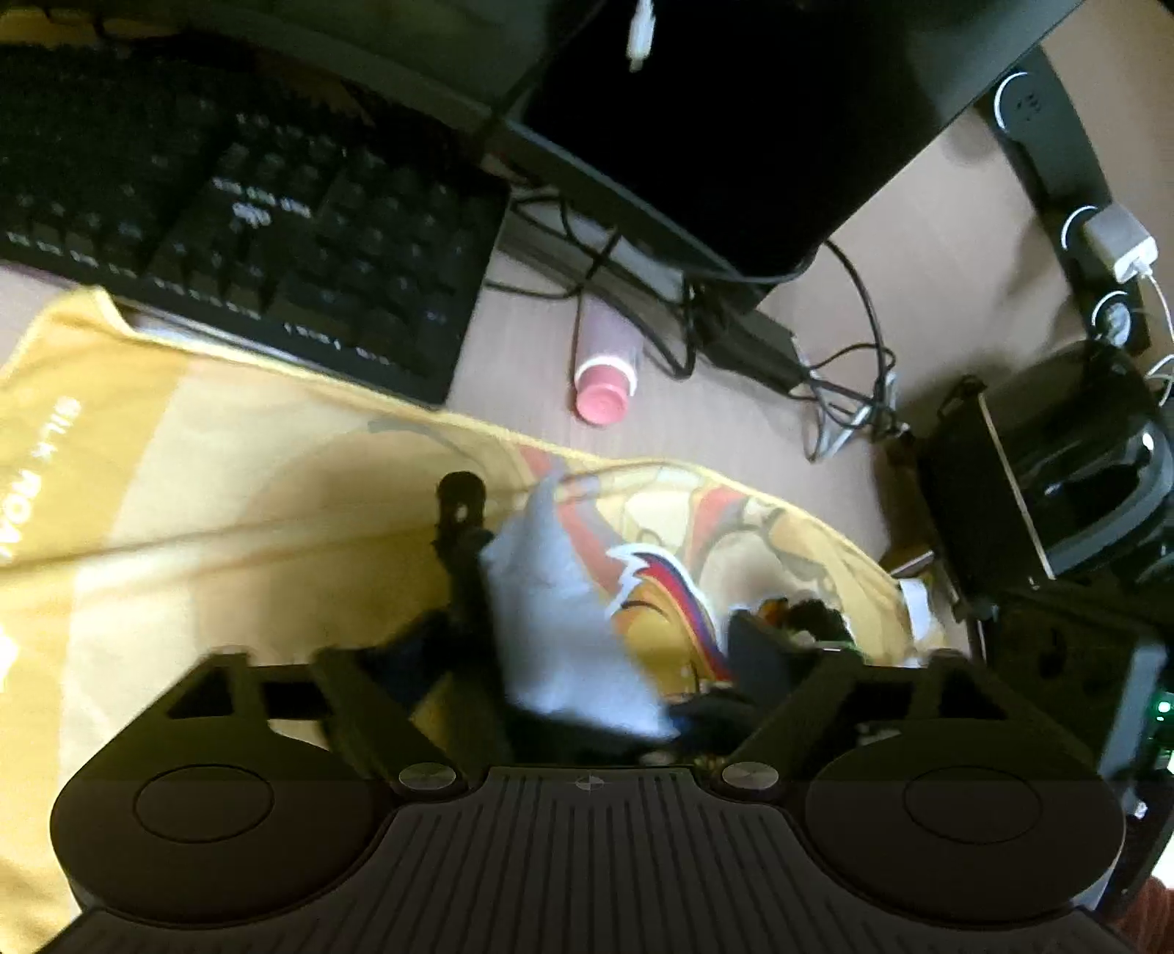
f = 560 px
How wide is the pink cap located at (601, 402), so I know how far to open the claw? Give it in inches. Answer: Roughly 1.0 in.
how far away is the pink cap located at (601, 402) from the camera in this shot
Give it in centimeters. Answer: Depth: 28.2 cm.
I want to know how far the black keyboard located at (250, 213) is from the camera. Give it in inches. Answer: I'd estimate 7.2 in.
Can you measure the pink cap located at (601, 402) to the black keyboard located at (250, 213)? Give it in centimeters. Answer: 19.4 cm or so.
